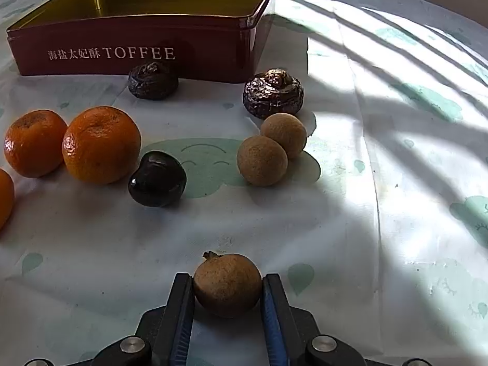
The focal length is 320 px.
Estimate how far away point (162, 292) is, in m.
0.128
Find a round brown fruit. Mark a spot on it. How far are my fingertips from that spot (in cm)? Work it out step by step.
Where the fingertips would meet: at (227, 289), depth ≈ 12.9 cm
Round brown fruit: at (226, 282), depth ≈ 10.9 cm
Ahead = object depth - fingertip depth = 10.9 - 12.9 = -2.0 cm
Right of the fingertips ≈ -0.1 cm
Down from the fingertips ≈ -0.8 cm
Distance = sqrt(ahead^2 + right^2 + down^2) = sqrt((-2.0)^2 + (-0.1)^2 + (-0.8)^2) = 2.2 cm
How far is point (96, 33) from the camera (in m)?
0.201
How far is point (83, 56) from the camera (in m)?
0.221
